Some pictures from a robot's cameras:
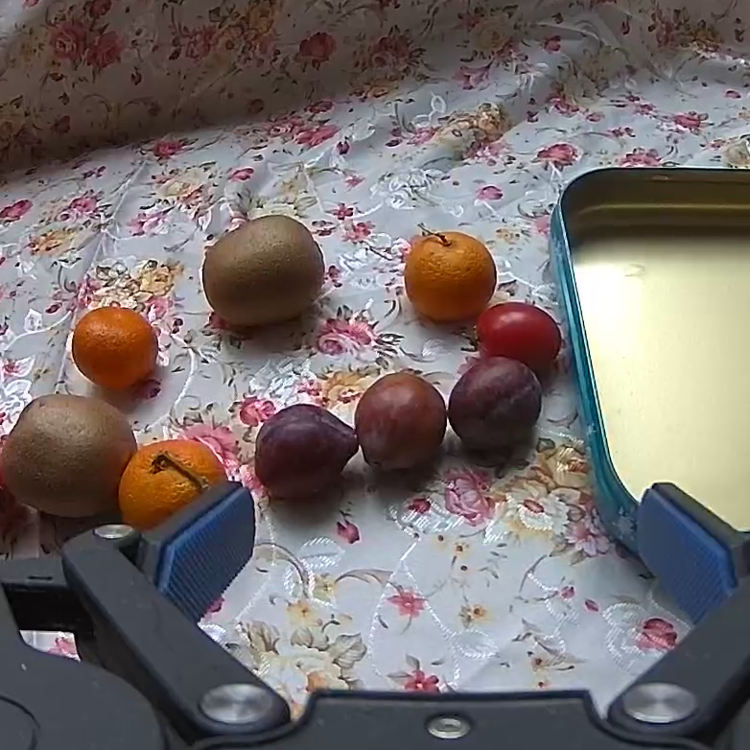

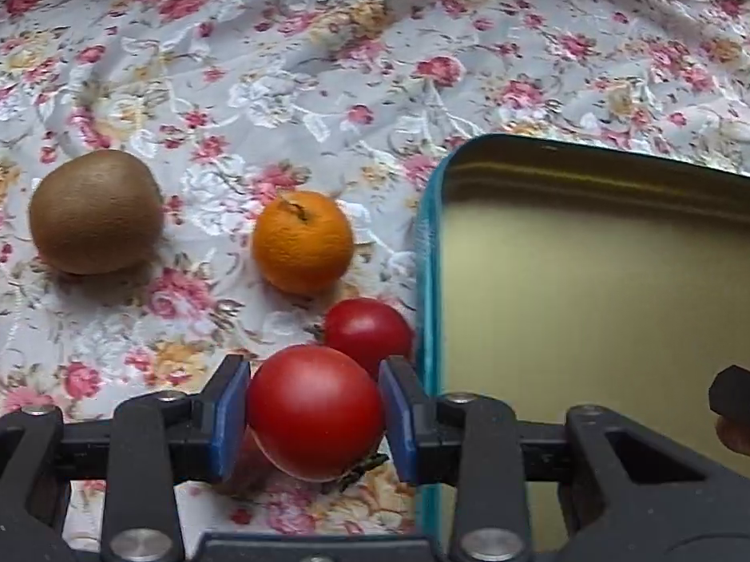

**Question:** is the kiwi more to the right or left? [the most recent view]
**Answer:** left

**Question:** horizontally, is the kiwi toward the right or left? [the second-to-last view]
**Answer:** left

